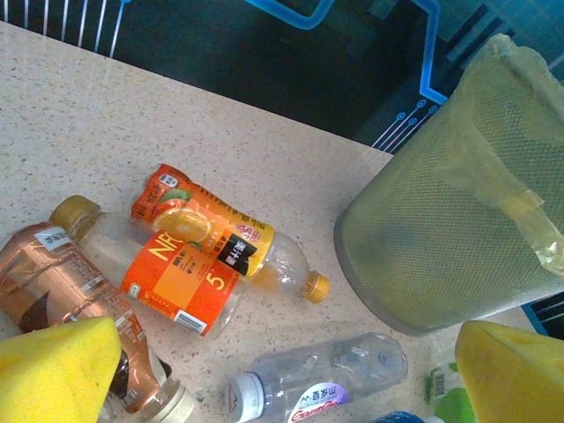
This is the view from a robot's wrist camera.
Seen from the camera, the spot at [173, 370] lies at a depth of 10.7 inches.
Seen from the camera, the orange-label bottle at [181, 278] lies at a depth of 10.2 inches.
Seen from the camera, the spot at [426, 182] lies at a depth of 13.6 inches.
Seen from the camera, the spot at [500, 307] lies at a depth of 13.7 inches.
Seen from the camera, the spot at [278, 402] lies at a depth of 10.0 inches.
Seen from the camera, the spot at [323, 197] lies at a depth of 20.5 inches.
